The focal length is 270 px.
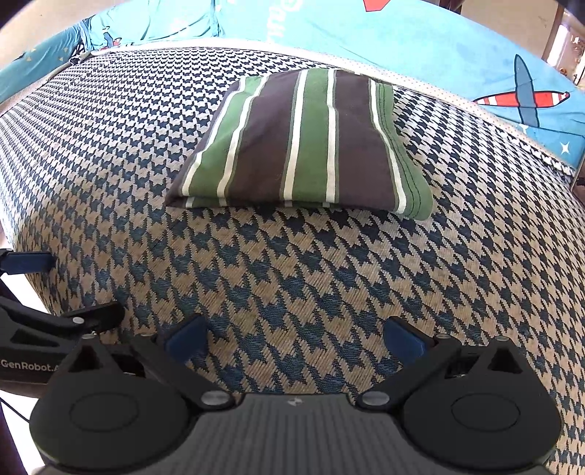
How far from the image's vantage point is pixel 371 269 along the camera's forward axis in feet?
0.587

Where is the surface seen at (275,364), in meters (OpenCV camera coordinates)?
(-0.010, 0.063, 0.144)

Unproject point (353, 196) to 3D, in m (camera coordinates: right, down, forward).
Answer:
(0.039, -0.038, 0.176)

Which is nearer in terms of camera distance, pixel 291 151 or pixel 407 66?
pixel 291 151

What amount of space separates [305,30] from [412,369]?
0.563 m

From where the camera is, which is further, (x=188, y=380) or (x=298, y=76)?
(x=298, y=76)

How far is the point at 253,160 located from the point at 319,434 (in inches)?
7.47

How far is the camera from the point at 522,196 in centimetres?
23.2

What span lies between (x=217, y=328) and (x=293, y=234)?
8.3cm

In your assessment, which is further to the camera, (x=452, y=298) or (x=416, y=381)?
(x=452, y=298)

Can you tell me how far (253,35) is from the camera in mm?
431

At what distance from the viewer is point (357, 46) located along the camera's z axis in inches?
14.83

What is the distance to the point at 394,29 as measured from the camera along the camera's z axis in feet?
1.076

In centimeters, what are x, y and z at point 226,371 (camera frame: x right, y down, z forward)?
(-3.9, 6.7, 14.2)

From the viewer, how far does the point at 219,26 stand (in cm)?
43.6

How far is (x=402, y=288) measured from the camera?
172 mm

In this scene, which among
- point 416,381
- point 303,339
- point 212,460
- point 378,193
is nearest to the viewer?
point 212,460

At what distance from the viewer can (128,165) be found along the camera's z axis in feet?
0.781

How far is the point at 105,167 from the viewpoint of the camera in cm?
23.6

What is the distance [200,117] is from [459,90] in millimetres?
418

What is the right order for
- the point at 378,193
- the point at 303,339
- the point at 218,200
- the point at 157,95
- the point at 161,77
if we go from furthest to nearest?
the point at 161,77
the point at 157,95
the point at 218,200
the point at 378,193
the point at 303,339

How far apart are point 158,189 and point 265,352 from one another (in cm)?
16.9
